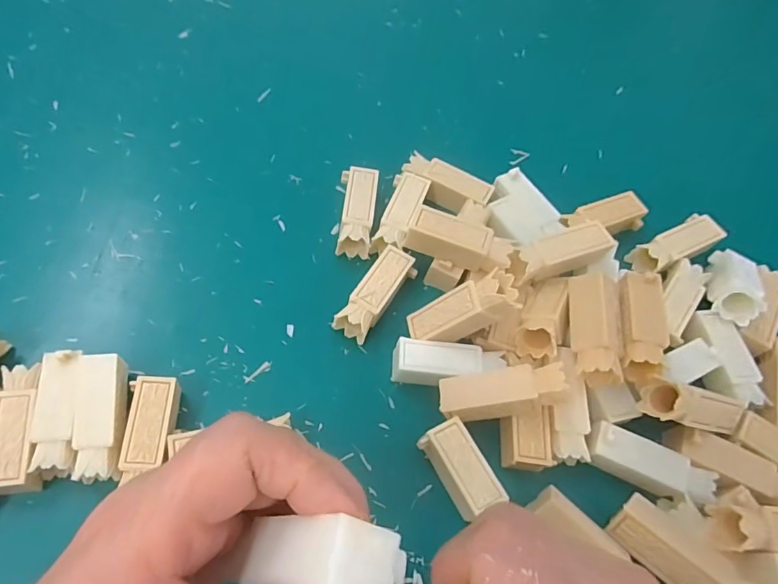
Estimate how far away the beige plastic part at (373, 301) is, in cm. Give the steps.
Opposite edges: (405, 252), (345, 336)
Actual span ≈ 6.2 cm
Apparent span = √((405 - 345)² + (336 - 252)²) = 103 px
Focal length ≈ 490 px
Distance = focal length × actual span / apparent span = 490 × 6.2 / 103 = 29.5 cm
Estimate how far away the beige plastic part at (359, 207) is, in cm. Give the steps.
Opposite edges: (361, 167), (351, 259)
Actual span ≈ 6.1 cm
Apparent span = √((361 - 351)² + (259 - 167)²) = 93 px
Distance = focal length × actual span / apparent span = 490 × 6.1 / 93 = 32.1 cm
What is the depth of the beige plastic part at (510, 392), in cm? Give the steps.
Opposite edges: (439, 407), (566, 383)
Actual span ≈ 6.8 cm
Apparent span = √((566 - 439)² + (407 - 383)²) = 129 px
Distance = focal length × actual span / apparent span = 490 × 6.8 / 129 = 25.8 cm
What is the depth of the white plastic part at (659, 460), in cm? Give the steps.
Opposite edges: (588, 439), (714, 497)
Actual span ≈ 7.3 cm
Apparent span = √((714 - 588)² + (497 - 439)²) = 139 px
Distance = focal length × actual span / apparent span = 490 × 7.3 / 139 = 25.7 cm
